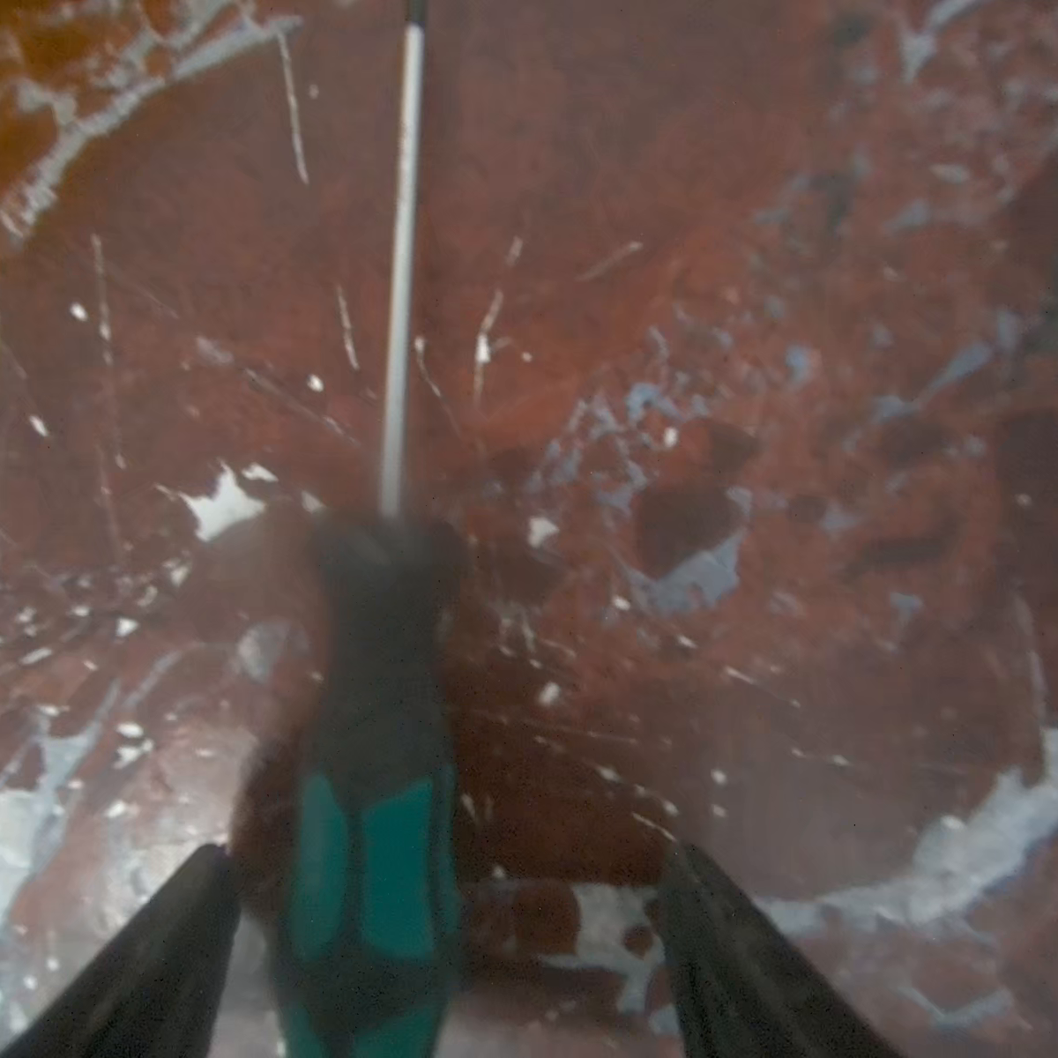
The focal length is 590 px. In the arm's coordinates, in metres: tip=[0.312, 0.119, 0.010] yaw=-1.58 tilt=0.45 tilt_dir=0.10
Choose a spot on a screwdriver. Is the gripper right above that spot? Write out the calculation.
Screwdriver: pixel (368, 920)
Where the gripper would land: (449, 856)
Error right in the image ≈ -0.010 m
Error up in the image ≈ -0.001 m
Image right, in the arm's axes = (cos(yaw), sin(yaw)) = (cos(-1.58), sin(-1.58)) = (-0.009, -1.000)
Image up, in the arm's axes = (-sin(yaw), cos(yaw)) = (1.000, -0.009)
Move = error right · image right + error up · image up = -0.010 · (-0.009, -1.000) + (-0.001) · (1.000, -0.009) = (-0.001, 0.010) m
New position = tip + move = (0.312, 0.119) + (-0.001, 0.010) = (0.311, 0.129) m
Length of the move = √((-0.001)² + 0.010²) = 0.010 m
Lined up (within 0.02 m)? 0.010 < 0.02, so yes
